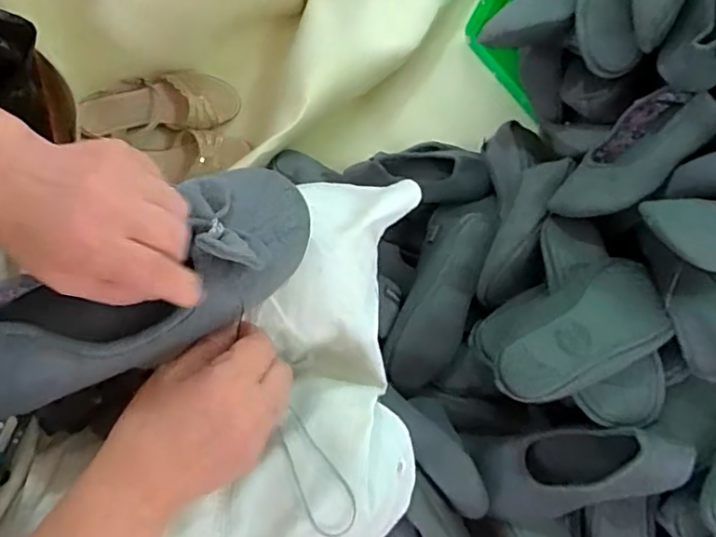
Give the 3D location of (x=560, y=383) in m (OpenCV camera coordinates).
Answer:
(0.200, 0.115, 0.631)

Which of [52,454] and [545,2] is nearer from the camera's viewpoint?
[52,454]

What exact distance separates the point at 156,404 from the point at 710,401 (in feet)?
2.07

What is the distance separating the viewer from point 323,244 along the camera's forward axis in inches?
15.91

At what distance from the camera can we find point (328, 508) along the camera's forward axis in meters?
0.38

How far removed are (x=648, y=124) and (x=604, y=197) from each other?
0.470ft

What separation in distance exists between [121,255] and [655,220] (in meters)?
0.57

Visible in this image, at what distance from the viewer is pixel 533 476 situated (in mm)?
711

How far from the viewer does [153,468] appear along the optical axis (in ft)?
1.02

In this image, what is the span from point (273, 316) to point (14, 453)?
0.629ft

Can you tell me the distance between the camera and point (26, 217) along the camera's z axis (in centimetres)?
27.2

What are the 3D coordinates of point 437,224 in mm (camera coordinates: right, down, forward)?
(103, -61, 799)

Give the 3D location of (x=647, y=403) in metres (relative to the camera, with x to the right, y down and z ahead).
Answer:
(0.301, 0.140, 0.672)

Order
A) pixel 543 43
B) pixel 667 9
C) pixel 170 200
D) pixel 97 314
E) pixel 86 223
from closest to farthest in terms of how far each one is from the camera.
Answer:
pixel 86 223, pixel 170 200, pixel 97 314, pixel 667 9, pixel 543 43

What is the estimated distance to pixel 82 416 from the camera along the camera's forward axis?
1.304ft

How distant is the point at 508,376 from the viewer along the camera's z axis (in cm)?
64.2

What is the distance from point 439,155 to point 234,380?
0.61 meters

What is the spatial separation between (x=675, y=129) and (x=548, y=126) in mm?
168

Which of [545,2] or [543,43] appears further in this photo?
[543,43]

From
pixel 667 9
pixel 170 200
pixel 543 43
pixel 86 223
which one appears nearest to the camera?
pixel 86 223

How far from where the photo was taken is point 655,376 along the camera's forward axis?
672 millimetres

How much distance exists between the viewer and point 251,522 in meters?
0.37

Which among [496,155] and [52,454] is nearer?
[52,454]
